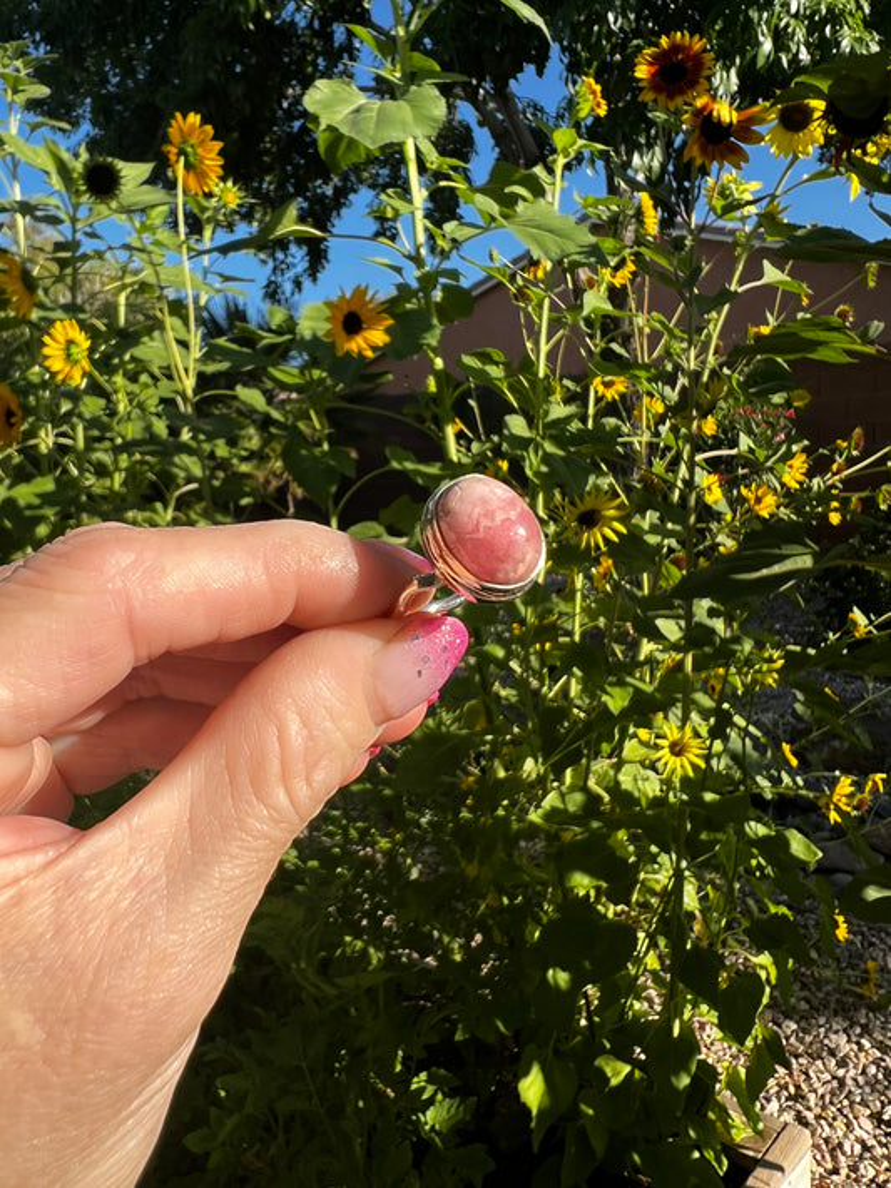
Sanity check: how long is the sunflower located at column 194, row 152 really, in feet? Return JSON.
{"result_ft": 0.3}
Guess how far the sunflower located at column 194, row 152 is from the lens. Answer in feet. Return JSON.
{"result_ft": 5.4}
